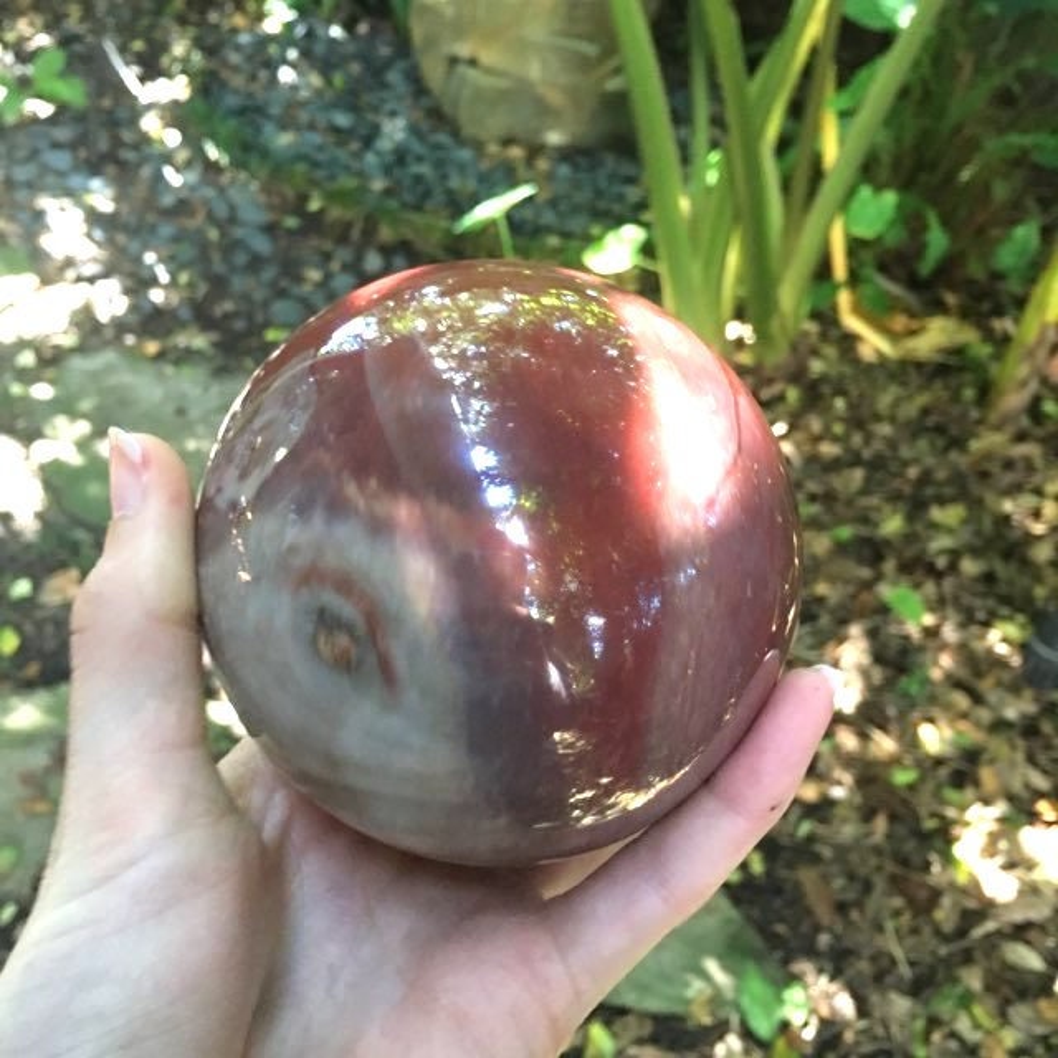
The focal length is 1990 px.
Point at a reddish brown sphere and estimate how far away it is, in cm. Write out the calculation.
Location: (496, 559)
Endpoints: (283, 346), (705, 777)
Apparent size = √((705 − 283)² + (777 − 346)²) = 603 px
Real size ≈ 9.4 cm
Distance from the camera = focal length × real size ÷ apparent size = 1990 × 9.4 ÷ 603 = 31.0 cm
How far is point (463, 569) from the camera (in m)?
0.30
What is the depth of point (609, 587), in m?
0.30
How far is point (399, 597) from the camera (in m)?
0.30
